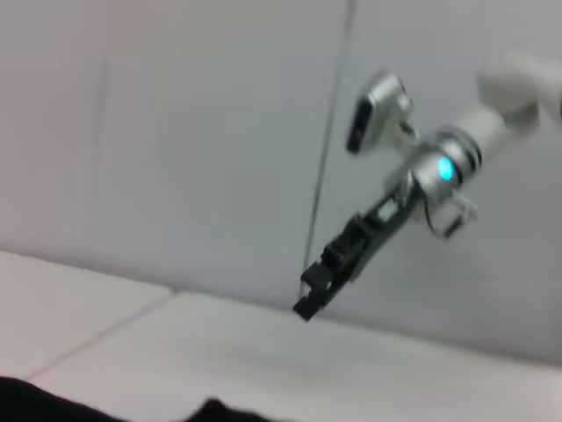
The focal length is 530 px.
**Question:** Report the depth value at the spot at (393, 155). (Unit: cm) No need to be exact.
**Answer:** Approx. 79 centimeters

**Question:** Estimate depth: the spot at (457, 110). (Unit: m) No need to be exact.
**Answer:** Approx. 0.76 meters

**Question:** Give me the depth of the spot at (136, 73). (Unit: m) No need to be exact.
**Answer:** Approx. 0.87 meters

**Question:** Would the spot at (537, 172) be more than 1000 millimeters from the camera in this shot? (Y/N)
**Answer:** N

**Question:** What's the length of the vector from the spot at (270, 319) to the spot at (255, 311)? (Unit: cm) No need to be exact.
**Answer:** Approx. 3 centimeters

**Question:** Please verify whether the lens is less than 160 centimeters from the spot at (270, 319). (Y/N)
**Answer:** Y

